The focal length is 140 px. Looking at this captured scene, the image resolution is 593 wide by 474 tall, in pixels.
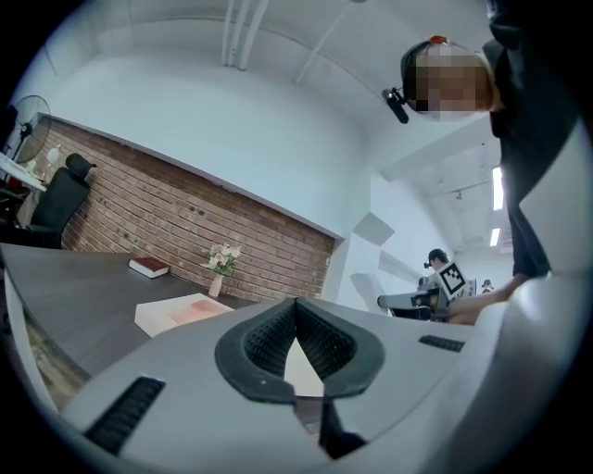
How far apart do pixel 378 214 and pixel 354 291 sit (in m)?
0.66

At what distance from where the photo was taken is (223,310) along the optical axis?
51.9cm

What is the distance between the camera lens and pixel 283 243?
3.480 feet

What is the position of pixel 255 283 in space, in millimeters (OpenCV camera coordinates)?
(-286, 352, 929)

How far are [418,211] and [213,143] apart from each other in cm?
294.2

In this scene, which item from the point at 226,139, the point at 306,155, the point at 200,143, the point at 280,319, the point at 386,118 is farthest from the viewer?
the point at 386,118

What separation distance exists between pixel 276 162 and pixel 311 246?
725mm

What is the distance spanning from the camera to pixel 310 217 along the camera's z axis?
102.9cm

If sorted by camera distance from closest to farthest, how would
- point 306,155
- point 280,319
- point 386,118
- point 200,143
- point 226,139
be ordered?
1. point 280,319
2. point 200,143
3. point 226,139
4. point 306,155
5. point 386,118

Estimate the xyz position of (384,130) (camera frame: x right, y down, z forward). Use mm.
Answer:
(1035, -1212, 1257)

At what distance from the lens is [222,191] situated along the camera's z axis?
0.92 m

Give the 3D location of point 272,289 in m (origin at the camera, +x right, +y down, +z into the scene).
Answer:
(-0.169, 0.408, 0.975)

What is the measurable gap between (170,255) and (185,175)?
57.8 centimetres

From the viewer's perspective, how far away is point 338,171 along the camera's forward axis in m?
1.23

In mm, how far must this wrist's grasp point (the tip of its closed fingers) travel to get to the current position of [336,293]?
1010

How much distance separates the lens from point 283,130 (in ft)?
3.40

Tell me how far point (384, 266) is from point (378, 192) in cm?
92.8

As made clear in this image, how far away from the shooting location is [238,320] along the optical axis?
0.07 metres

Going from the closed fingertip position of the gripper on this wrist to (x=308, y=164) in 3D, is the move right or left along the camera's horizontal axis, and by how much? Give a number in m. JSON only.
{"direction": "right", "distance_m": 0.093}

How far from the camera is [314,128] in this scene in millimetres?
1193

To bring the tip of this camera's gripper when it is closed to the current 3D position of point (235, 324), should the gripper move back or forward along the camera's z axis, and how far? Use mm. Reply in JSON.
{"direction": "back", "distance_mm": 41}

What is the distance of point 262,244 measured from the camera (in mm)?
993

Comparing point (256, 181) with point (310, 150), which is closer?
point (256, 181)

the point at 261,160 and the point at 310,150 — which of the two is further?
the point at 310,150

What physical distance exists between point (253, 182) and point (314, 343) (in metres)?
0.95

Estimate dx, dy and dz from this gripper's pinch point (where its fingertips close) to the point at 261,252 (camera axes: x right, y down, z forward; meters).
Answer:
(-0.255, 0.080, 0.875)

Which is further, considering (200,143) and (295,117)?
(295,117)
